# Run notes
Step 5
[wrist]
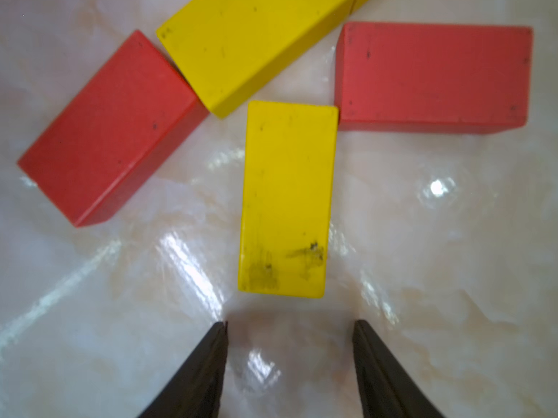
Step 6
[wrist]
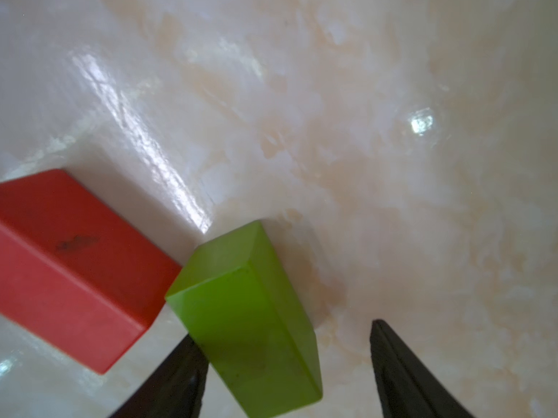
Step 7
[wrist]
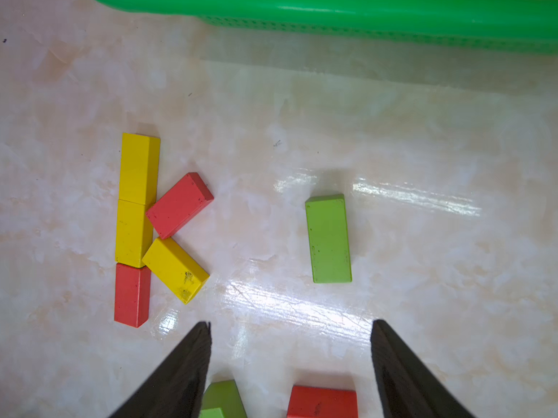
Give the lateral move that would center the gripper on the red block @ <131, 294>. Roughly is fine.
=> Left: 16 cm.
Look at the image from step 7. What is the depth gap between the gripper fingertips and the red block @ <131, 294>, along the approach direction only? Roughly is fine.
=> About 12 cm.
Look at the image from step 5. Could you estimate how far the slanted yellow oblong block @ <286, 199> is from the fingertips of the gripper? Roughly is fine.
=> About 5 cm.
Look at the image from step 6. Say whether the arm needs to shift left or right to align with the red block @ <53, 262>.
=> Left.
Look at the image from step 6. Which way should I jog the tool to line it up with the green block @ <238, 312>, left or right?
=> Left.
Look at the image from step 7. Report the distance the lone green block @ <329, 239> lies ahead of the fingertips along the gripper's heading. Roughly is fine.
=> About 9 cm.
